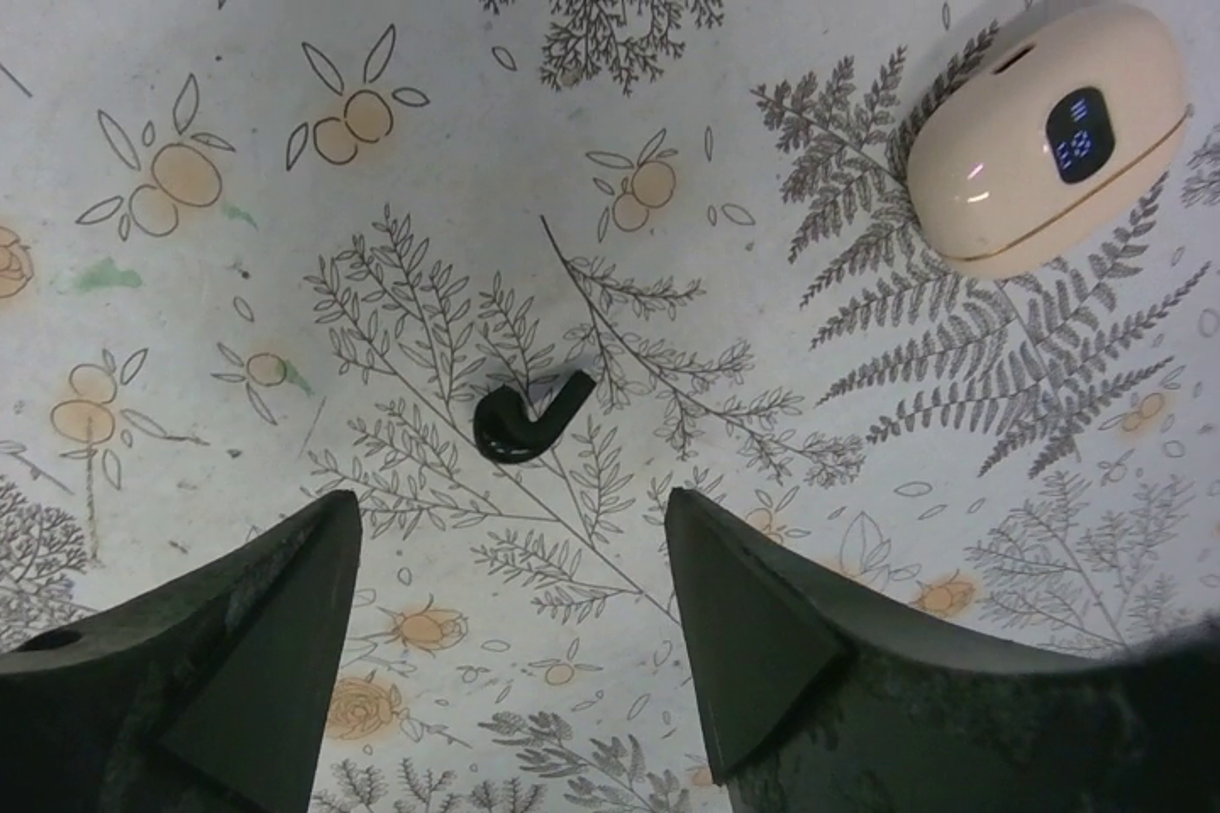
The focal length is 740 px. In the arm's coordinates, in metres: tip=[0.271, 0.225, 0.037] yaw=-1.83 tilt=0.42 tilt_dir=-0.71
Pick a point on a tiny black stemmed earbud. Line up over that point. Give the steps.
Tiny black stemmed earbud: at (515, 439)
Where the gripper would land: (488, 432)
Gap right in the picture ≈ 0.006 m
Gap up in the picture ≈ -0.003 m
Picture right, in the arm's axes = (cos(yaw), sin(yaw)) = (cos(-1.83), sin(-1.83)) = (-0.256, -0.967)
Picture up, in the arm's axes = (-sin(yaw), cos(yaw)) = (0.967, -0.256)
Move = gap right × picture right + gap up × picture up = 0.006 × (-0.256, -0.967) + (-0.003) × (0.967, -0.256) = (-0.004, -0.005) m
Target = tip + move = (0.271, 0.225) + (-0.004, -0.005) = (0.267, 0.220) m
Distance to move = √((-0.004)² + (-0.005)²) = 0.006 m
Lined up before moving (within 0.02 m)? 0.006 < 0.02, so yes
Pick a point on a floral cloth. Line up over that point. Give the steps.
Floral cloth: at (195, 236)
Where the gripper would land: (488, 432)
Gap right in the picture ≈ -0.058 m
Gap up in the picture ≈ 0.050 m
Picture right, in the arm's axes = (cos(yaw), sin(yaw)) = (cos(-1.83), sin(-1.83)) = (-0.256, -0.967)
Picture up, in the arm's axes = (-sin(yaw), cos(yaw)) = (0.967, -0.256)
Move = gap right × picture right + gap up × picture up = -0.058 × (-0.256, -0.967) + 0.050 × (0.967, -0.256) = (0.063, 0.043) m
Target = tip + move = (0.271, 0.225) + (0.063, 0.043) = (0.334, 0.268) m
Distance to move = √(0.063² + 0.043²) = 0.076 m
Lined up before moving (within 0.02 m)? 0.076 ≥ 0.02, so no
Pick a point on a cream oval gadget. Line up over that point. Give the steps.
Cream oval gadget: at (1049, 143)
Where the gripper would land: (488, 432)
Gap right in the picture ≈ 0.111 m
Gap up in the picture ≈ 0.065 m
Picture right, in the arm's axes = (cos(yaw), sin(yaw)) = (cos(-1.83), sin(-1.83)) = (-0.256, -0.967)
Picture up, in the arm's axes = (-sin(yaw), cos(yaw)) = (0.967, -0.256)
Move = gap right × picture right + gap up × picture up = 0.111 × (-0.256, -0.967) + 0.065 × (0.967, -0.256) = (0.034, -0.124) m
Target = tip + move = (0.271, 0.225) + (0.034, -0.124) = (0.305, 0.101) m
Distance to move = √(0.034² + (-0.124)²) = 0.129 m
Lined up before moving (within 0.02 m)? 0.129 ≥ 0.02, so no
